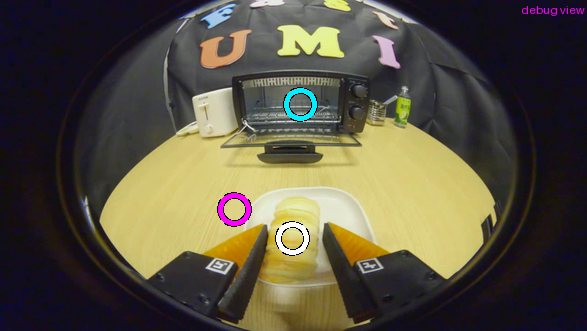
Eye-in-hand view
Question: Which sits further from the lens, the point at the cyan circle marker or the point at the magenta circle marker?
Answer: the point at the cyan circle marker

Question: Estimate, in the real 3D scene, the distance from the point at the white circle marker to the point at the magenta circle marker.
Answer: about 10.0 cm

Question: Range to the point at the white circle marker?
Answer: about 11.4 cm

